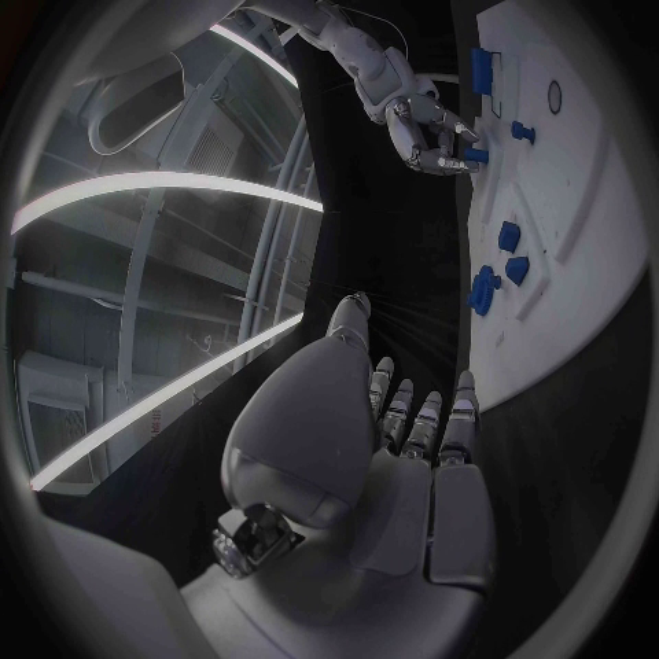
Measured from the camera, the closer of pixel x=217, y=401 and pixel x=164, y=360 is pixel x=217, y=401.
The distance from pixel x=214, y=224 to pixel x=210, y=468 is 7 feet.
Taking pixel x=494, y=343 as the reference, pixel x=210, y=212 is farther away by 5 feet.
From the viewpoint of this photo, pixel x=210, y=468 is 2 feet away.
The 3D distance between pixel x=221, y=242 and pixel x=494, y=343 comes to 8 feet.
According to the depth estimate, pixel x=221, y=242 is 7 feet from the camera.
